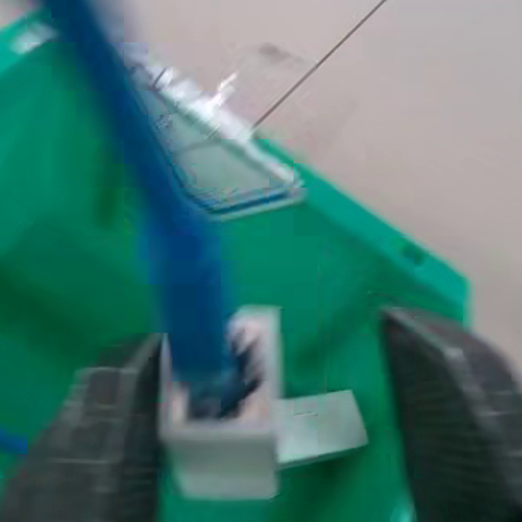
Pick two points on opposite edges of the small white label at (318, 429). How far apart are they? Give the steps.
Actual size ≈ 2.0 cm
Edges: (312, 395), (323, 458)
Apparent size = √((323 - 312)² + (458 - 395)²) = 64 px
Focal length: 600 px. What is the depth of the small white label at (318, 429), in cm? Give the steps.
Distance from the camera = focal length × actual size / apparent size = 600 × 2.0 / 64 = 18.8 cm
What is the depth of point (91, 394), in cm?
7.6
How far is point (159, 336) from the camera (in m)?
0.096
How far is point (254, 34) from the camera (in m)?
0.341
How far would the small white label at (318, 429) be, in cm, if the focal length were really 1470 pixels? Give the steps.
Distance from the camera = focal length × actual size / apparent size = 1470 × 2.0 / 64 = 45.9 cm
